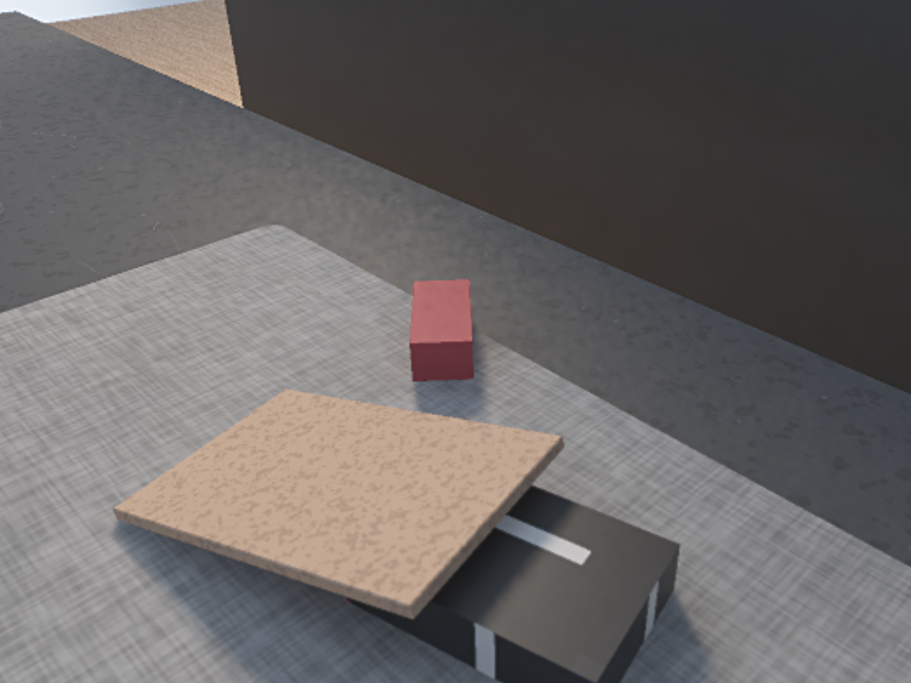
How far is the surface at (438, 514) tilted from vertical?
approximately 78°
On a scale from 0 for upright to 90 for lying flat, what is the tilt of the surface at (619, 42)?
approximately 0°
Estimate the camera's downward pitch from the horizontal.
approximately 32°
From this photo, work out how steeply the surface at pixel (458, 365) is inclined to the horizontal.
approximately 90°
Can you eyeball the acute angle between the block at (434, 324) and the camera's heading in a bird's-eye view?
approximately 1°
